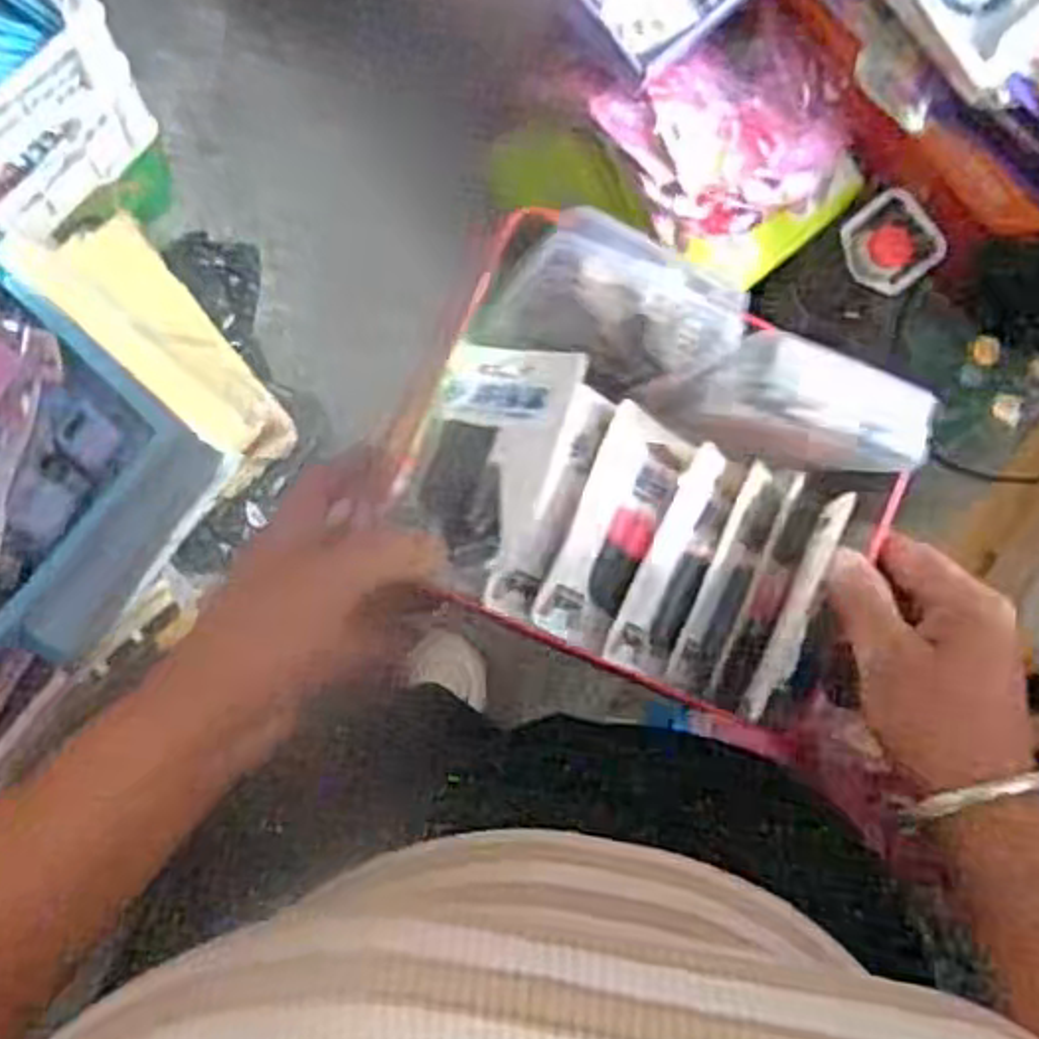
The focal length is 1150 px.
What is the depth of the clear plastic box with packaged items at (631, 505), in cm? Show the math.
Edges: (455, 333), (879, 544)
Actual size ≈ 18.8 cm
Size in the image = √((879 - 455)² + (544 - 333)²) = 474 px
Distance = focal length × actual size / size in the image = 1150 × 18.8 / 474 = 45.6 cm
